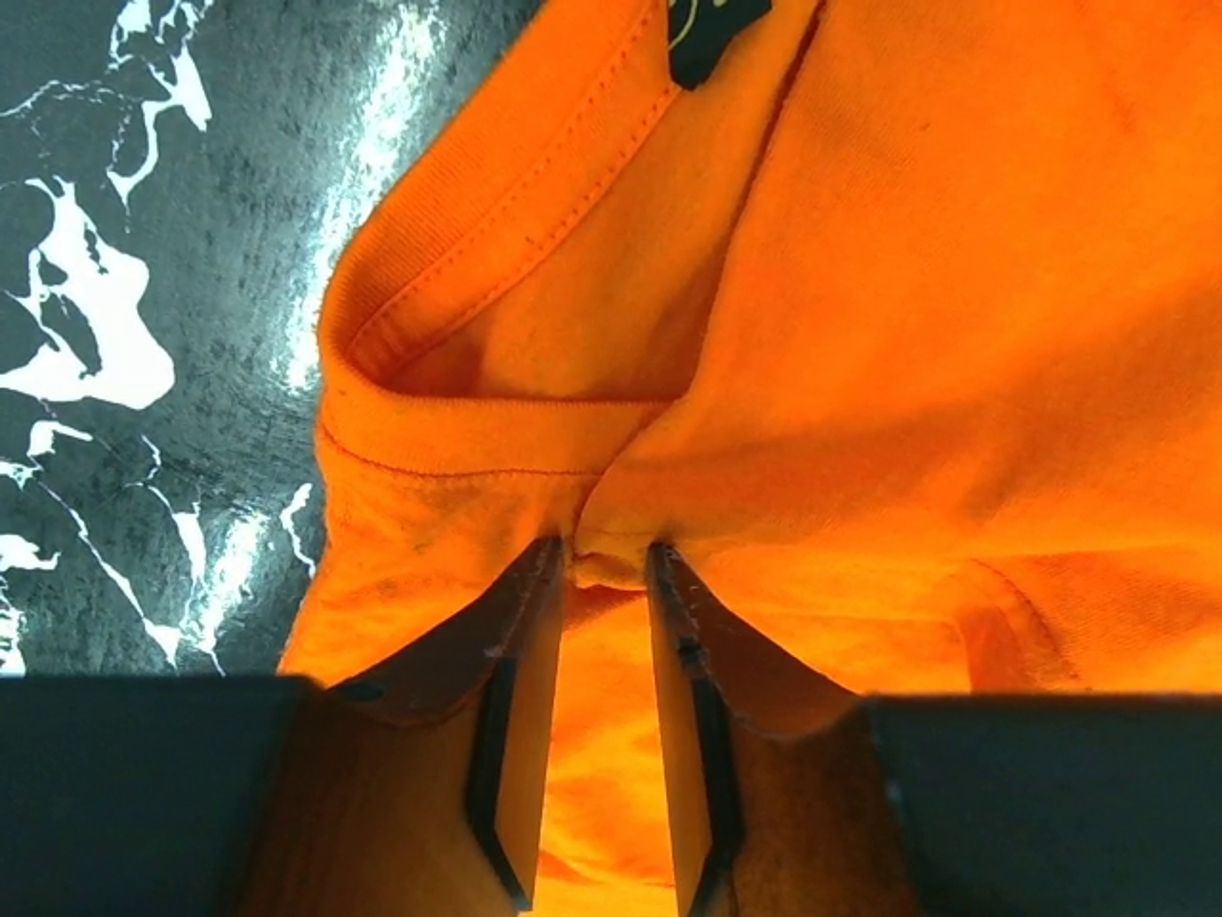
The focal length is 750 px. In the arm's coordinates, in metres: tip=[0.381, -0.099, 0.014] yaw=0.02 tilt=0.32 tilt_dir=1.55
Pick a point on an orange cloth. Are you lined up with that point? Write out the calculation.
Orange cloth: pixel (850, 319)
Going straight down, the gripper lands at: (604, 562)
Error right in the picture ≈ 0.038 m
Error up in the picture ≈ 0.053 m
Picture right, in the arm's axes = (cos(yaw), sin(yaw)) = (cos(0.02), sin(0.02)) = (1.000, 0.020)
Picture up, in the arm's axes = (-sin(yaw), cos(yaw)) = (-0.020, 1.000)
Move = error right × picture right + error up × picture up = 0.038 × (1.000, 0.020) + 0.053 × (-0.020, 1.000) = (0.037, 0.054) m
Goal = tip + move = (0.381, -0.099) + (0.037, 0.054) = (0.418, -0.045) m
Length of the move = √(0.037² + 0.054²) = 0.065 m
Lined up (within 0.02 m)? 0.065 ≥ 0.02, so no
